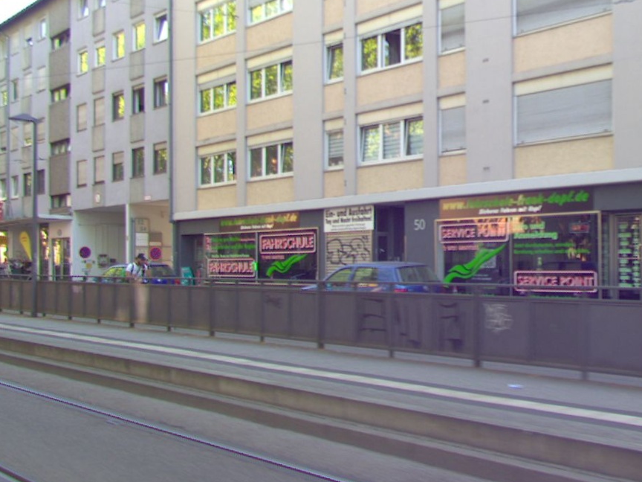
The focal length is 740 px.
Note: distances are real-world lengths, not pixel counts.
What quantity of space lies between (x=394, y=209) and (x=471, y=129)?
4.47 meters

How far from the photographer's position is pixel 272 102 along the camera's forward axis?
27.0 meters

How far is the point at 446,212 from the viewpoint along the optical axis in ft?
67.9

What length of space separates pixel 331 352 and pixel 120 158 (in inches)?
1112

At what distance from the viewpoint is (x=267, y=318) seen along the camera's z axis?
1154 centimetres

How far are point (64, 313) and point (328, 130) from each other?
34.8 ft

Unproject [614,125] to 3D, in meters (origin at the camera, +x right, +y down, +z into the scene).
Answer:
(6.79, -2.62, 16.39)

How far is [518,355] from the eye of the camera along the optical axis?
309 inches

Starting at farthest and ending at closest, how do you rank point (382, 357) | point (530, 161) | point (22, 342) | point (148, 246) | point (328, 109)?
point (148, 246) > point (328, 109) > point (530, 161) > point (22, 342) > point (382, 357)

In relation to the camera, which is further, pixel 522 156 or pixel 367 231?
pixel 367 231

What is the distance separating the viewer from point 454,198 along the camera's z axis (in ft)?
66.4

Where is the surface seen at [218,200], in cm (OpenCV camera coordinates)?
(-380, -151, 2969)

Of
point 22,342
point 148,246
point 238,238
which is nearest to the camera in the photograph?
point 22,342

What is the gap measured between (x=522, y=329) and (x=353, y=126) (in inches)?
644

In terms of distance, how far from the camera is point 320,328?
1049 centimetres

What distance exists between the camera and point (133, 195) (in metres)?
35.2

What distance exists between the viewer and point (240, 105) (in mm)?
28424

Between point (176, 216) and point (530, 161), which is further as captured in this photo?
point (176, 216)

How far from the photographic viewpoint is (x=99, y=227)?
136 ft

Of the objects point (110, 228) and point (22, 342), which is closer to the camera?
point (22, 342)

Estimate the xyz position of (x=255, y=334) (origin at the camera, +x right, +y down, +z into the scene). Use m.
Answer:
(-0.96, 1.40, 11.76)

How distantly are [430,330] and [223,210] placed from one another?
2119 centimetres

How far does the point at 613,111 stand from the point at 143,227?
24660 millimetres
